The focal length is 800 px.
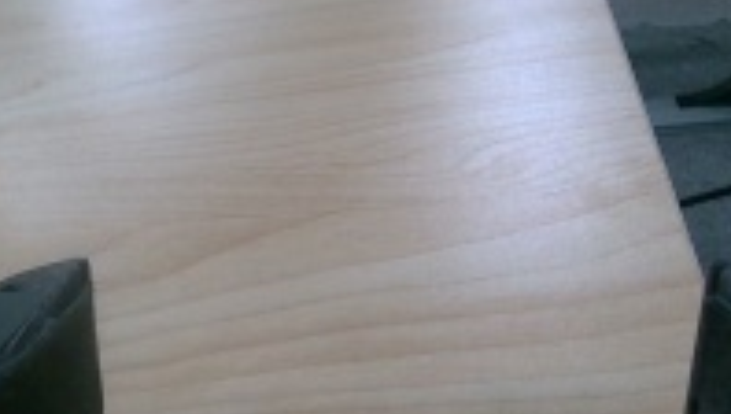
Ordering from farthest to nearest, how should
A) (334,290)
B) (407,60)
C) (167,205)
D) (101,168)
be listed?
(407,60) > (101,168) > (167,205) > (334,290)

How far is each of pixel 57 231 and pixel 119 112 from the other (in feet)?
0.213

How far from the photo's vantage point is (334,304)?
0.192 meters

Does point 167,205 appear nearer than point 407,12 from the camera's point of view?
Yes

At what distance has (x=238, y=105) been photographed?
0.903 feet

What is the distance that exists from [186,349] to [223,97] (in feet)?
0.384

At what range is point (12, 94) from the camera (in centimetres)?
30.9

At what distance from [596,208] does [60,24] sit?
0.848 feet

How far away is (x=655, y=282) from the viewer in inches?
7.21

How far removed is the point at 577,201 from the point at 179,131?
0.436 ft

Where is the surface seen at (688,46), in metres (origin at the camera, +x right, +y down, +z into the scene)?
(0.559, -0.277, 1.440)

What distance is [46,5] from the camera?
1.238 feet

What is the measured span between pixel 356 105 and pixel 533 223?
83 mm

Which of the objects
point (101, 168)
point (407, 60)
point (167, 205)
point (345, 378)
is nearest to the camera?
point (345, 378)

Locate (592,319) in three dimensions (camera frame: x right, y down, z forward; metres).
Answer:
(0.050, 0.025, 0.177)

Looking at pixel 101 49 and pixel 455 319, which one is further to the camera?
pixel 101 49

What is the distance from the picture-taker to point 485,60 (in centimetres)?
27.3

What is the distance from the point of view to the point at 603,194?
210 mm

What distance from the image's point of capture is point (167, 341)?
19.0cm

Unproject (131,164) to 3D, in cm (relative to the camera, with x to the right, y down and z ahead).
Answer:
(-7.6, -1.3, 25.6)

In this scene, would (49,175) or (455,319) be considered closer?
(455,319)

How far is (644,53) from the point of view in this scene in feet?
4.727
